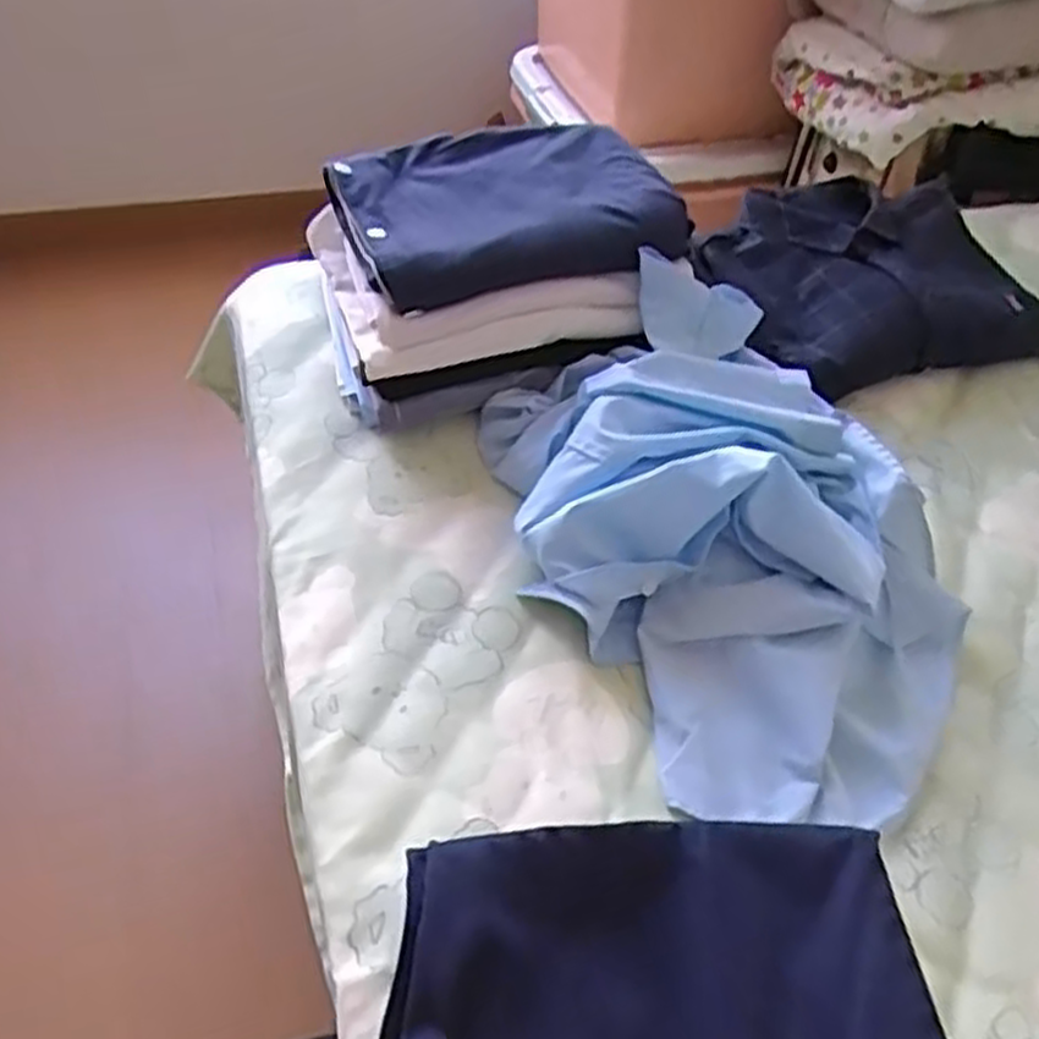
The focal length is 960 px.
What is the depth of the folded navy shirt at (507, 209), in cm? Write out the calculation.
Edges: (347, 239), (666, 178)
Physical span ≈ 28.2 cm
Span in the image = √((666 - 347)² + (239 - 178)²) = 325 px
Depth = focal length · physical span / span in the image = 960 · 28.2 / 325 = 83.3 cm
